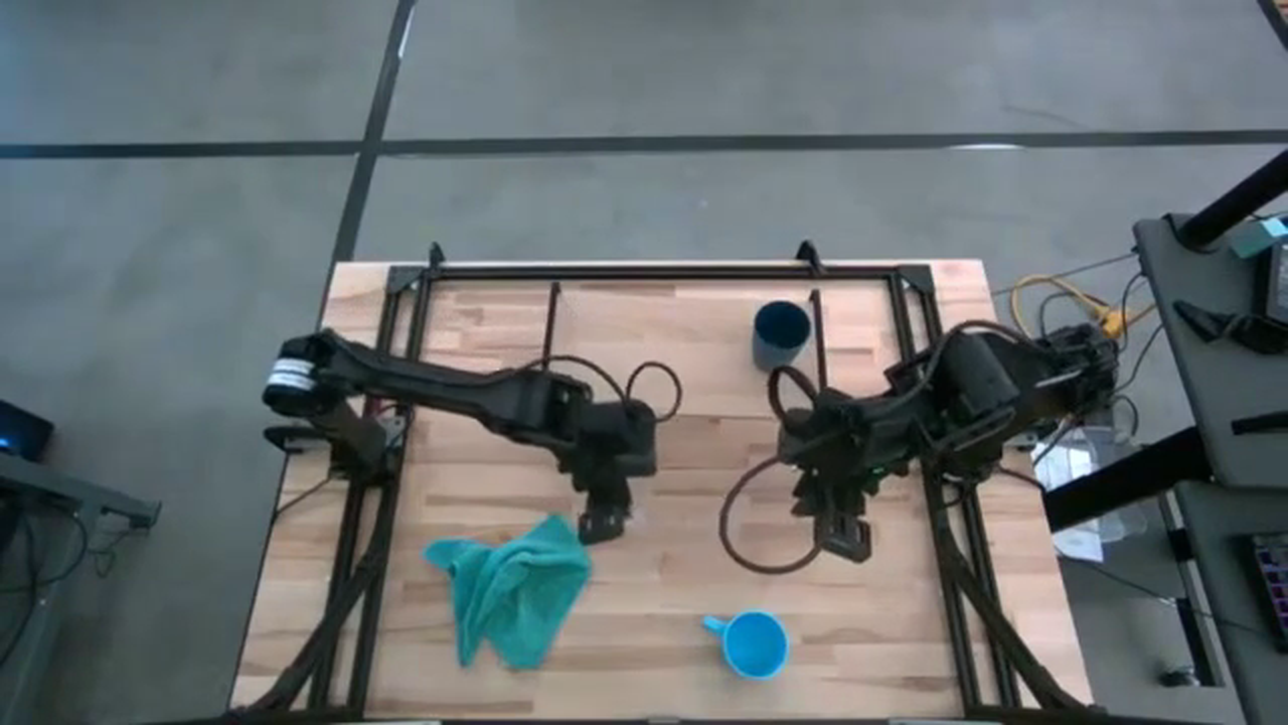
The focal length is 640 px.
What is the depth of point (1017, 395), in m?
0.48
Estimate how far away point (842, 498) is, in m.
0.61
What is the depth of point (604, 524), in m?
0.74
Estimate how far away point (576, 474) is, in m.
0.77
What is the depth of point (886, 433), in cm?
50.4
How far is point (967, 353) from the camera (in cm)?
50.1
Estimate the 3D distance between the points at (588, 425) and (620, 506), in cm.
12.0
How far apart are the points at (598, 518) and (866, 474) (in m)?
0.31
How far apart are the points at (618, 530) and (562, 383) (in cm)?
18.2
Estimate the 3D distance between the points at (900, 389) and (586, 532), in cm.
39.3
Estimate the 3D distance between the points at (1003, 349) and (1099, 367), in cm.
14.2
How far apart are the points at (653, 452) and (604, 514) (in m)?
0.09
